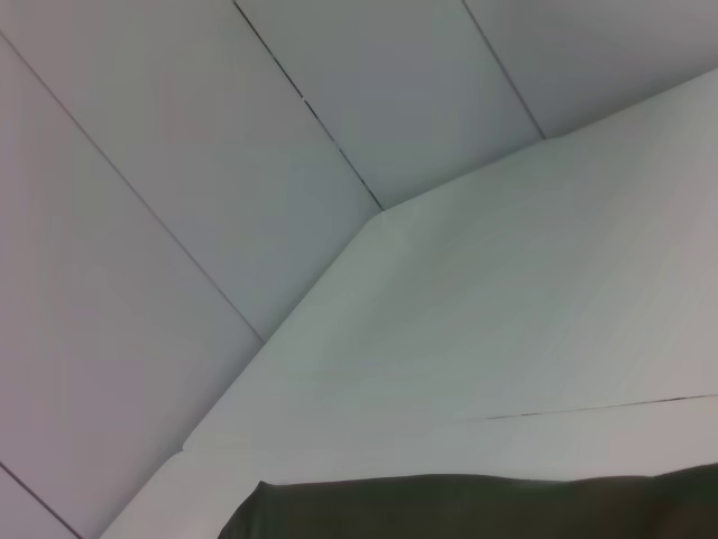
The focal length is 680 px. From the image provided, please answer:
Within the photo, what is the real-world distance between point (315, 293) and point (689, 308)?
713 mm

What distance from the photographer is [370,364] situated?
2.526ft

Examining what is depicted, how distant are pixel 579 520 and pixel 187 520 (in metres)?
0.495

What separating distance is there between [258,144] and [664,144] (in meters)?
0.661

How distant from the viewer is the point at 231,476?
2.540 ft

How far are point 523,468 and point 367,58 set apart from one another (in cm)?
78.7

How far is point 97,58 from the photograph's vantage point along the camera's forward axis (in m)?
1.004

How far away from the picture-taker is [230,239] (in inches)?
43.39

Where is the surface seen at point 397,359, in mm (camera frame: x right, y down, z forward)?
(35, 95, 733)

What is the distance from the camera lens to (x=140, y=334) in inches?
38.74

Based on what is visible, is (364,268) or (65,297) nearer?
(65,297)

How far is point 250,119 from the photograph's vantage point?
115.9 centimetres

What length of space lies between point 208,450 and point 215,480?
3.66 inches

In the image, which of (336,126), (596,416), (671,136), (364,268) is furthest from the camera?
(336,126)

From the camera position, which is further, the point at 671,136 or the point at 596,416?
the point at 671,136

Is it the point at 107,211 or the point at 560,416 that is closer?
the point at 560,416

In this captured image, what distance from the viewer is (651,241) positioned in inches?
23.83

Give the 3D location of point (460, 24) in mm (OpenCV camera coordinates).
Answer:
(133, -348, 959)

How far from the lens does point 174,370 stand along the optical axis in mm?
1008

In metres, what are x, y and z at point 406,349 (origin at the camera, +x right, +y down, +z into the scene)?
(0.045, 0.085, 0.741)

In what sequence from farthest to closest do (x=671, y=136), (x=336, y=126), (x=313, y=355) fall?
1. (x=336, y=126)
2. (x=313, y=355)
3. (x=671, y=136)

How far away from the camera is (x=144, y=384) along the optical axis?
97.5 centimetres

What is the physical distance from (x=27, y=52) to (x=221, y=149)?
0.305 meters
